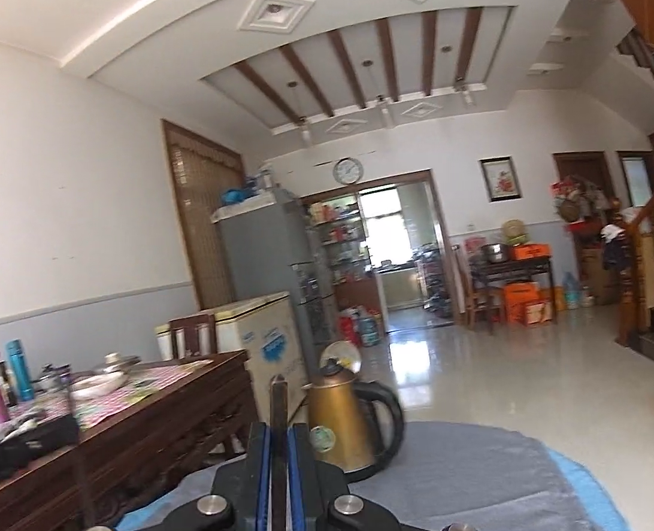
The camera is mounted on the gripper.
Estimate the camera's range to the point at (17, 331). 119.0 cm
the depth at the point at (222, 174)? 376.1 cm
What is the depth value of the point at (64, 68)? 170.5 cm
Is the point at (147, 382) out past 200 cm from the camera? No
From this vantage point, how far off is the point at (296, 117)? 399.5 cm
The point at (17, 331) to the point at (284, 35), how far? 251.7 cm
